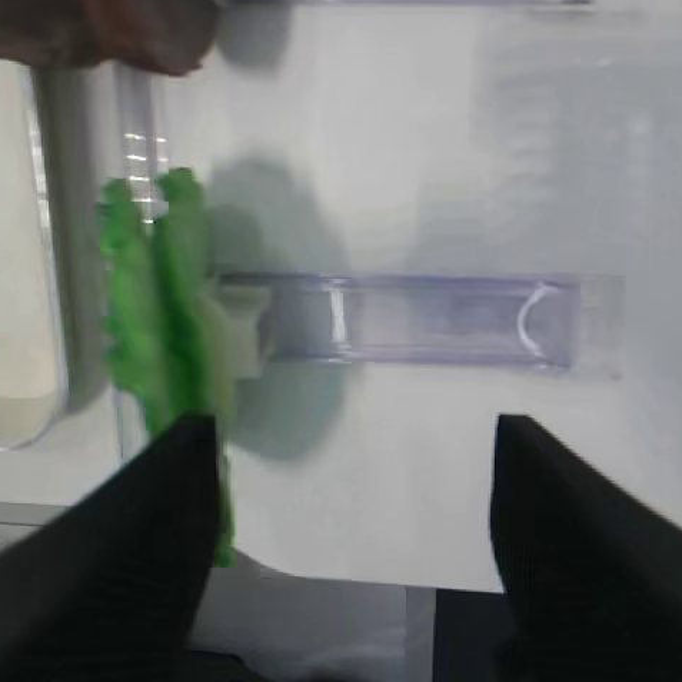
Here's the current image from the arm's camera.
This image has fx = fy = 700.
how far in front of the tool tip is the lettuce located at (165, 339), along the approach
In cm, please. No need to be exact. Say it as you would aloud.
Six centimetres.
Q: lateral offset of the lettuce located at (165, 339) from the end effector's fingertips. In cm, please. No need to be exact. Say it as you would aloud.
Left: five centimetres.
